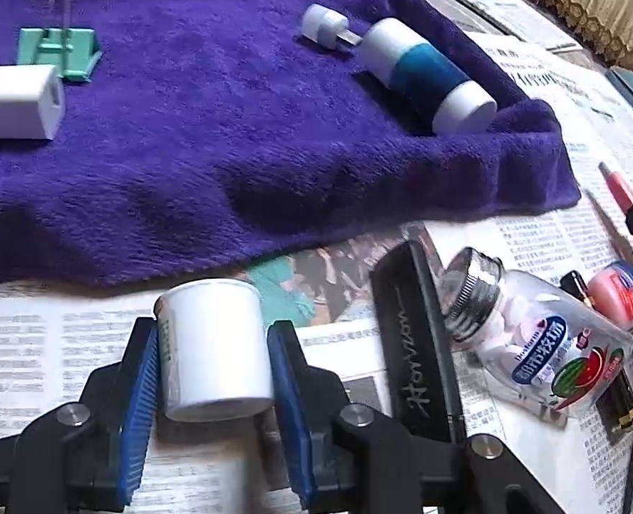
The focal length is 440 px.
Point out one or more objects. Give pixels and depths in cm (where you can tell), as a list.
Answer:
- small white jar [215,347]: 10.1 cm
- clear candy bottle [544,346]
- small white plug [326,26]: 23.1 cm
- teal binder clip [59,53]: 17.1 cm
- white charger cube [21,103]: 13.5 cm
- little pink tin [618,289]

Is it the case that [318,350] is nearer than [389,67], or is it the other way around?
[318,350]

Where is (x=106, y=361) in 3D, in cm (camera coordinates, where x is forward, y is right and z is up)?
(12.0, -6.2, -3.3)

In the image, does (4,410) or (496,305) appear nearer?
(4,410)

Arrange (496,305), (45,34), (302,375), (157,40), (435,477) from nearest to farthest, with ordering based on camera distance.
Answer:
(435,477)
(302,375)
(496,305)
(45,34)
(157,40)

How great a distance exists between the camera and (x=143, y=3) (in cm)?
23.3

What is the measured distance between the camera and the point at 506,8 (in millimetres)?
449

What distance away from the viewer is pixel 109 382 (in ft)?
0.27

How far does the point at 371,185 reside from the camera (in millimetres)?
154

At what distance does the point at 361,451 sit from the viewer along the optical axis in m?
0.07

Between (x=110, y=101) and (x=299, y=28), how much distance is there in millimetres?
138

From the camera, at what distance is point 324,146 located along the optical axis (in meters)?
0.14

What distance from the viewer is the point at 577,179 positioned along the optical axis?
0.841 ft

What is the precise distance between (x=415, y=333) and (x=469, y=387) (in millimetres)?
37

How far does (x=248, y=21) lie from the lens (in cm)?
24.7

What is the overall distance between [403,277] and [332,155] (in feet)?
0.16

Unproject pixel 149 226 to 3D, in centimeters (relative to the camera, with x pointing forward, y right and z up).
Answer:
(12.4, -5.0, 0.9)

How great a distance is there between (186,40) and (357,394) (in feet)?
0.67
